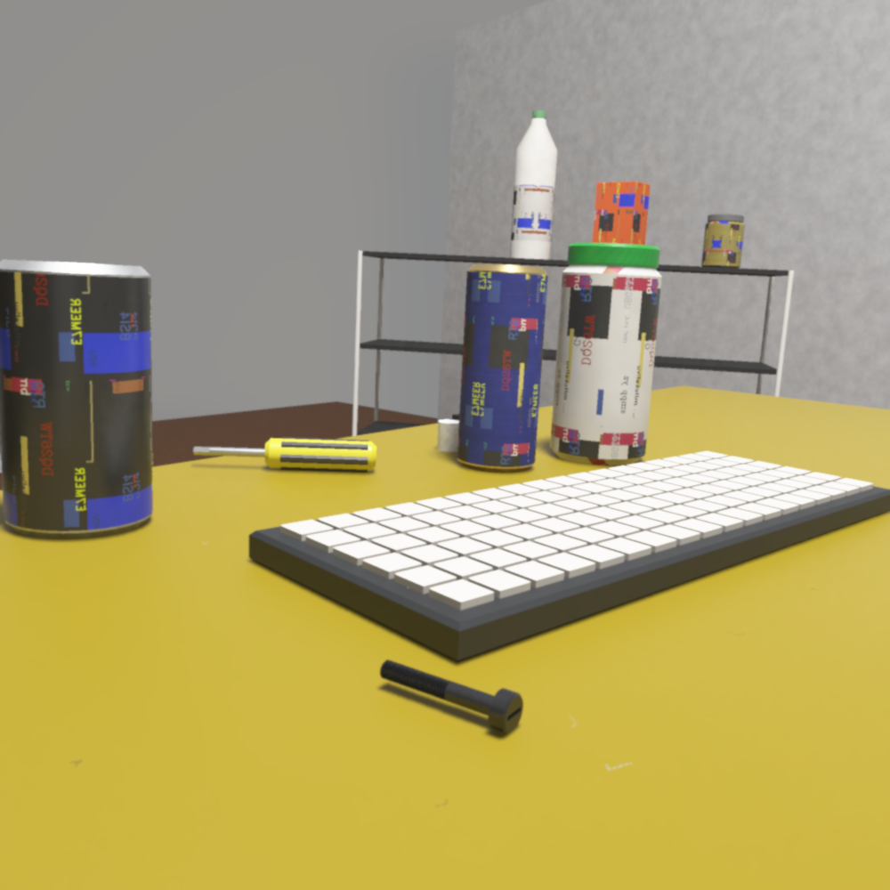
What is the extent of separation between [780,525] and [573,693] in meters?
0.21

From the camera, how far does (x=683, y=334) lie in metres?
4.29

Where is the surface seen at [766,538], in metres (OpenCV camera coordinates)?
(0.153, 0.044, 0.422)

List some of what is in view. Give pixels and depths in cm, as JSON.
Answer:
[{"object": "keyboard", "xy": [557, 545], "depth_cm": 36.8}]

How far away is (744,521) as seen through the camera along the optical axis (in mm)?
427

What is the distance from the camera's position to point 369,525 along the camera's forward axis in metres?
0.38

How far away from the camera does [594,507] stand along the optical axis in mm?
437

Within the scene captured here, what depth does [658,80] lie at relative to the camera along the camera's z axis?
431.8cm

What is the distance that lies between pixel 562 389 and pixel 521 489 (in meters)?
0.18

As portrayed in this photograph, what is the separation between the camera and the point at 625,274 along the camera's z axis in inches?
23.45

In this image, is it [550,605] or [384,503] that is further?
[384,503]

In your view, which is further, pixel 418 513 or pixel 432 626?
pixel 418 513

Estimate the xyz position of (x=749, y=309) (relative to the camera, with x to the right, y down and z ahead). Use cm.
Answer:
(136.8, -60.9, 398.3)

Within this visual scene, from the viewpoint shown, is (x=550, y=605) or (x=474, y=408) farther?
(x=474, y=408)

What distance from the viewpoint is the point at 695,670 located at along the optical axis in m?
0.29

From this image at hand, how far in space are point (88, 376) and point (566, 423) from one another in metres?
0.34

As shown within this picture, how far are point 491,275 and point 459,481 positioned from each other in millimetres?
131

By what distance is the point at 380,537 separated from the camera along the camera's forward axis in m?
0.37
